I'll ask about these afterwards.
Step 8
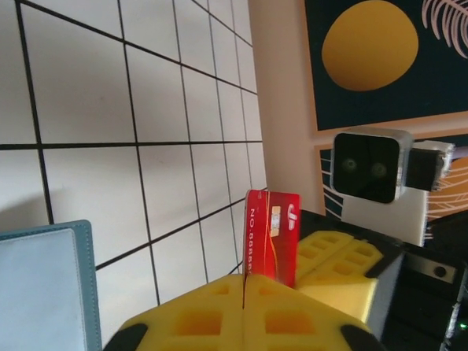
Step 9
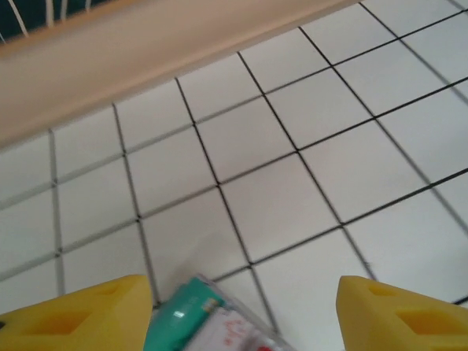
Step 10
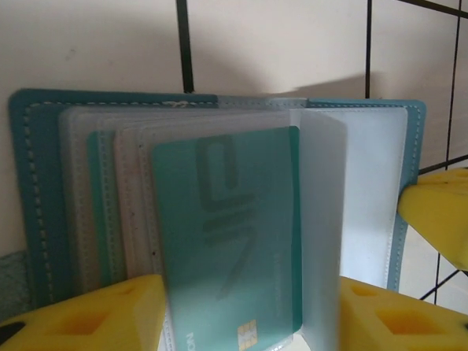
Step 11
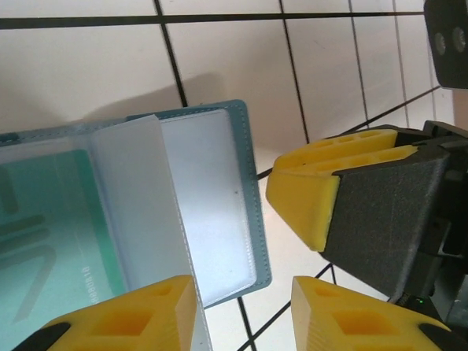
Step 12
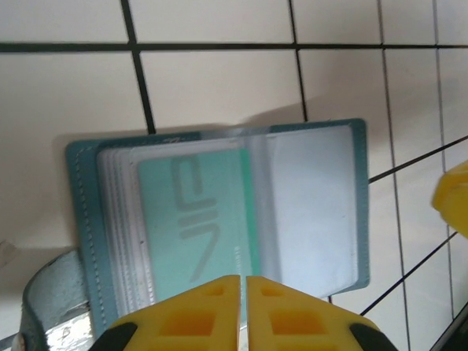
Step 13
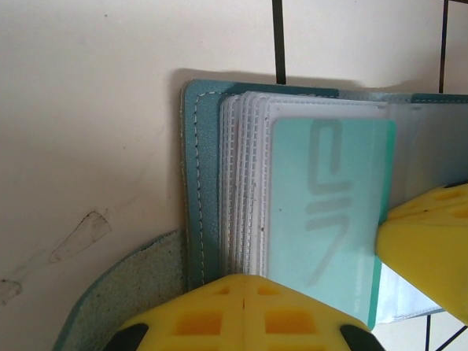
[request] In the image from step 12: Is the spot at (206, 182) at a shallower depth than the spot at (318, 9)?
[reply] yes
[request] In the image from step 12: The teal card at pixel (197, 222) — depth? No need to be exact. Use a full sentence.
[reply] The estimated depth of the teal card at pixel (197, 222) from the camera is 14 cm.
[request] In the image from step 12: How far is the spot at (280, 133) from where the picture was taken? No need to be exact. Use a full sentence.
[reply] In camera coordinates, the spot at (280, 133) has a depth of 17 cm.
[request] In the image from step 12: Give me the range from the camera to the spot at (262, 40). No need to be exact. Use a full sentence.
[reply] The range from the camera to the spot at (262, 40) is 17 cm.
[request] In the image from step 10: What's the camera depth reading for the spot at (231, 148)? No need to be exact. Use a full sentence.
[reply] The camera sees the spot at (231, 148) at a depth of 10 cm.
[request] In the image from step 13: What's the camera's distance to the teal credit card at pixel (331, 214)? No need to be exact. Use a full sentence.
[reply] From where the picture was taken, the teal credit card at pixel (331, 214) is about 10 cm away.
